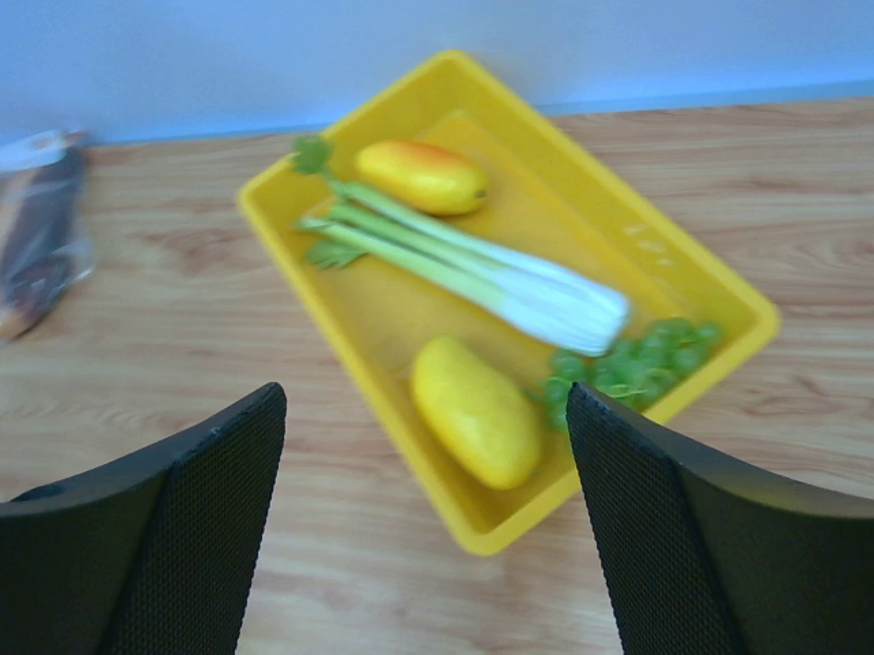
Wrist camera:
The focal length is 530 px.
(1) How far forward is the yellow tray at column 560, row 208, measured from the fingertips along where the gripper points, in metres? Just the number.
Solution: 0.30
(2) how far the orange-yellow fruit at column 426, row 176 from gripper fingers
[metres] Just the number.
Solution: 0.32
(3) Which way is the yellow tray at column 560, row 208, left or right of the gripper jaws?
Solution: right
